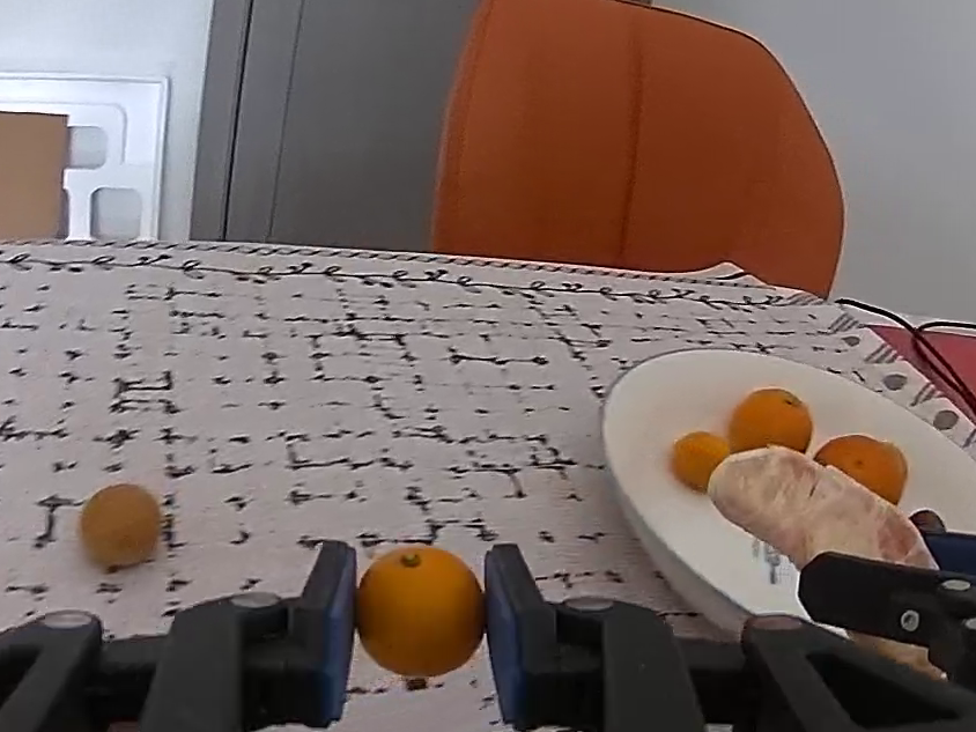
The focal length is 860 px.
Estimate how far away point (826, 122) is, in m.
1.223
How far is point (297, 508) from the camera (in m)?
0.297
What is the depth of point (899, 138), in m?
1.083
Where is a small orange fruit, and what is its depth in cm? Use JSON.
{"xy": [860, 452], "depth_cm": 33.1}
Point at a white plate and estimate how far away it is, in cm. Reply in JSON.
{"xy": [700, 394], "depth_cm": 37.3}
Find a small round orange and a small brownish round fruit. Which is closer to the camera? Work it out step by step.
Small round orange: at (418, 598), depth ≈ 12.8 cm
Small brownish round fruit: at (122, 519), depth ≈ 25.0 cm
Comparison: 12.8 < 25.0
Answer: small round orange
